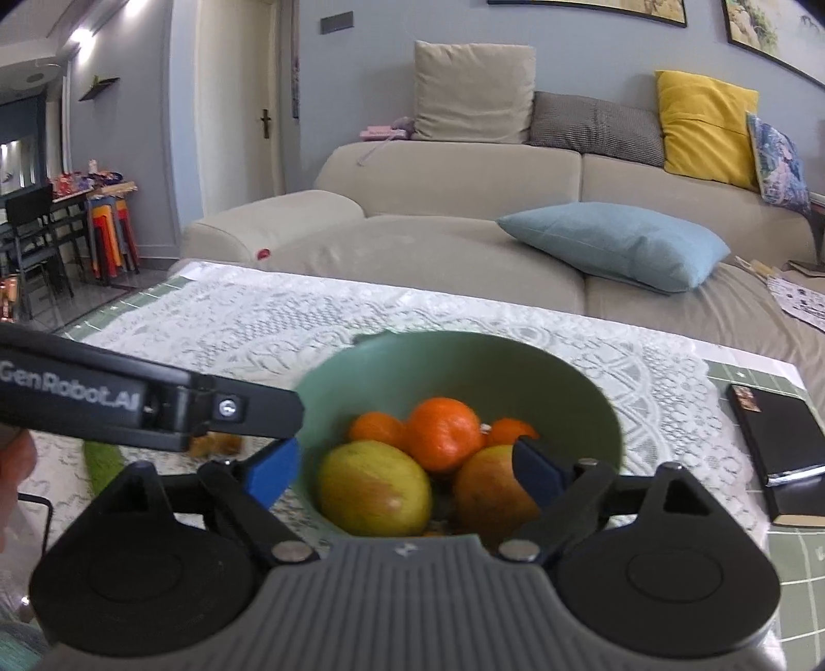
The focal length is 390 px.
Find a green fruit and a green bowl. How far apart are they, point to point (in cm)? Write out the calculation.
Green fruit: at (374, 490), depth ≈ 18.9 cm
Green bowl: at (388, 371), depth ≈ 28.9 cm
Gap in the image plane ≈ 5.6 cm
Depth gap = 28.9 - 18.9 = 10.0 cm
Total distance = sqrt(gap in the image plane^2 + depth gap^2) = sqrt(5.6^2 + 10.0^2) = 11.5 cm
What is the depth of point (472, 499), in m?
0.198
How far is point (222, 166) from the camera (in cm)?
233.7
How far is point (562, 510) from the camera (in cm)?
6.8
